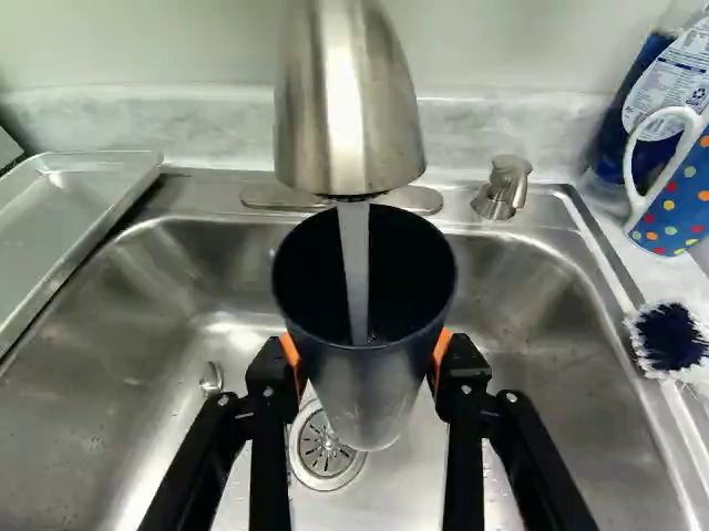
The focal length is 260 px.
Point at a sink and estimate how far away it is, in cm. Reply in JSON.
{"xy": [101, 299], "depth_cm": 29.5}
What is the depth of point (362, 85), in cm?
7.7
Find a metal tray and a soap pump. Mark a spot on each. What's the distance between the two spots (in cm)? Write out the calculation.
Metal tray: pixel (68, 217), depth: about 32.5 cm
Soap pump: pixel (506, 186), depth: about 29.2 cm
Gap across the image: about 53.6 cm
Depth gap = 32.5 - 29.2 = 3.3 cm
Distance = sqrt(gap across the image^2 + depth gap^2) = sqrt(53.6^2 + 3.3^2) = 53.7 cm
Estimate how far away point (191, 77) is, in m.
0.34
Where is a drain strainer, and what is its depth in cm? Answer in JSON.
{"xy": [326, 445], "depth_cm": 37.0}
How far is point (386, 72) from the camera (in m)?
0.08
